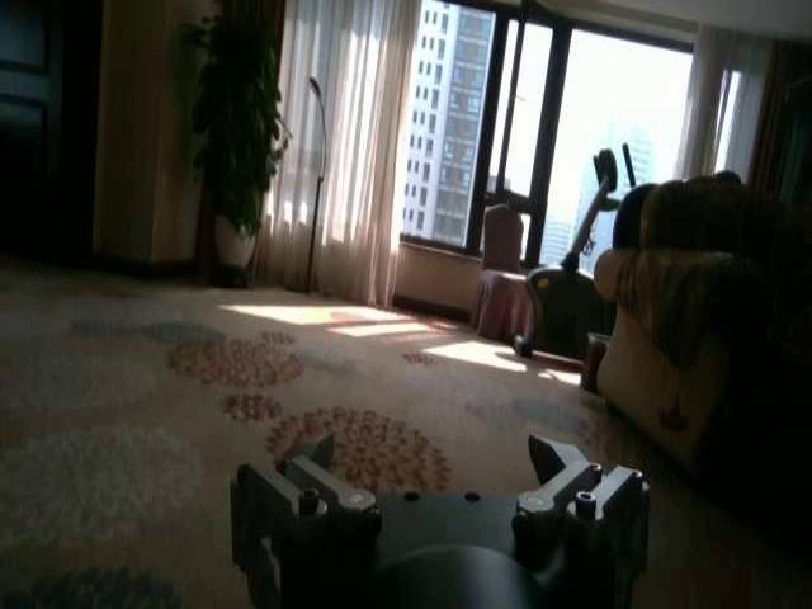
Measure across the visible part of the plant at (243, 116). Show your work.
Real size ~ 63.8 cm
Edges: (193, 121), (280, 114)
Apparent size = sqrt((280 - 193)**2 + (121 - 114)**2) = 87 px
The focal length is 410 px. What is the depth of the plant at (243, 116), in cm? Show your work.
Depth = focal length * real size / apparent size = 410 * 63.8 / 87 = 300.7 cm
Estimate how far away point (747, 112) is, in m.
3.72
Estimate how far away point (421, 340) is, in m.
2.86
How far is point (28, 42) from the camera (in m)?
2.81
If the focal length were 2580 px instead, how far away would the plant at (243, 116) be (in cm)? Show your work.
Depth = focal length * real size / apparent size = 2580 * 63.8 / 87 = 1892.0 cm
